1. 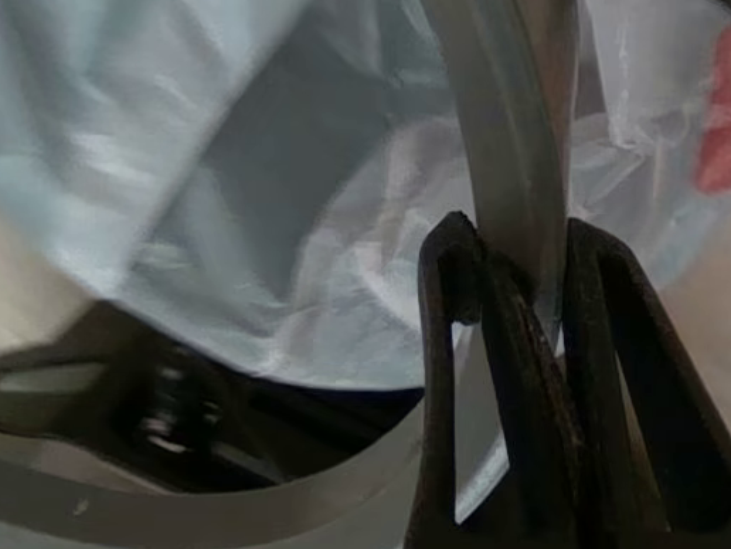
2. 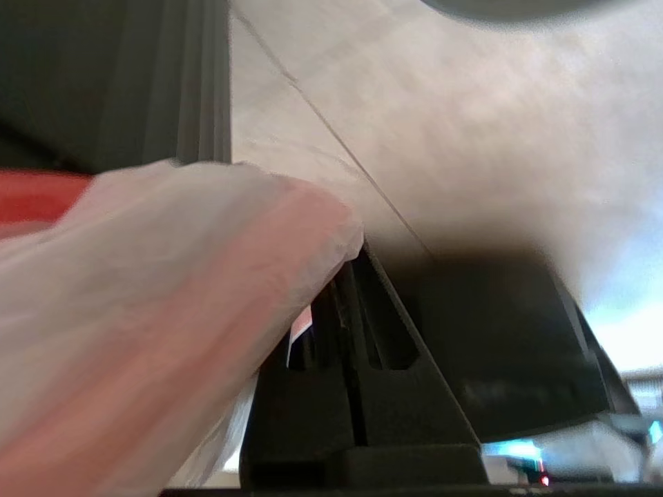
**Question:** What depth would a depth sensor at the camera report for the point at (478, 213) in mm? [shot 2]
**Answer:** 505 millimeters.

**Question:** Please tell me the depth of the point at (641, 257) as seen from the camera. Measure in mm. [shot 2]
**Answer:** 620 millimeters.

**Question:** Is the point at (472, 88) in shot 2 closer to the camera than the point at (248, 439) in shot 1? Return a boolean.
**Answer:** True

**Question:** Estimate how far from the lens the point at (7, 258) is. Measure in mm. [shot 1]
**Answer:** 904 millimeters.

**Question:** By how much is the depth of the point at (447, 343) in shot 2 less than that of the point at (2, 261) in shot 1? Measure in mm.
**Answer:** 437 millimeters.

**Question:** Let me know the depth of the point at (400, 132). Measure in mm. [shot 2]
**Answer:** 398 millimeters.

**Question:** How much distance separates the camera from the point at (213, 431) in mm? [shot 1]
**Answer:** 479 millimeters.

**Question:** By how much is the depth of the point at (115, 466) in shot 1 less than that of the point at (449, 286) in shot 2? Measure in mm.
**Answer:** 78 millimeters.

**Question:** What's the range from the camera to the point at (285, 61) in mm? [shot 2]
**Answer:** 329 millimeters.

